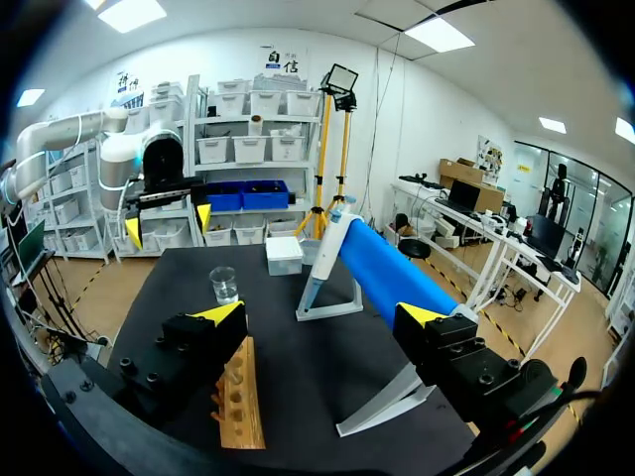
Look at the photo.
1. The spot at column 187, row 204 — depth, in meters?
About 1.75 meters from the camera.
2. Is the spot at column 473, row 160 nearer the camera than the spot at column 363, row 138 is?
no
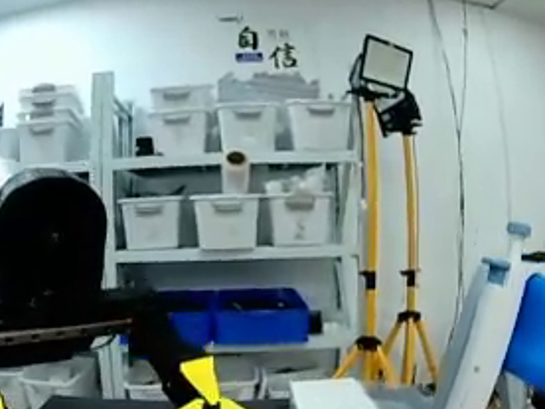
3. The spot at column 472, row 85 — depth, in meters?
About 2.54 meters from the camera.
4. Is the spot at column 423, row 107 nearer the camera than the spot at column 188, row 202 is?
no
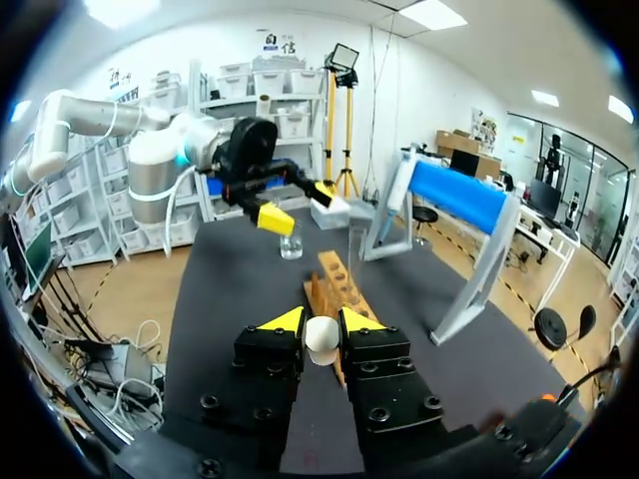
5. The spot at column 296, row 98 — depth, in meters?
About 1.55 meters from the camera.
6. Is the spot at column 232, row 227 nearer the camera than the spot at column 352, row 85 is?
yes
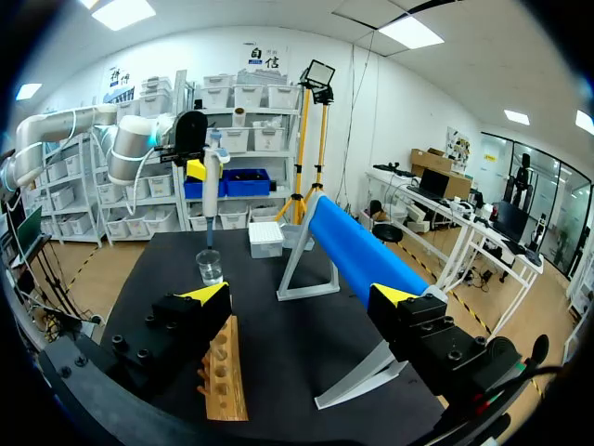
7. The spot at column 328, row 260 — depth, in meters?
About 0.62 meters from the camera.
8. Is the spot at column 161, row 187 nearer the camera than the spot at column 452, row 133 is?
yes
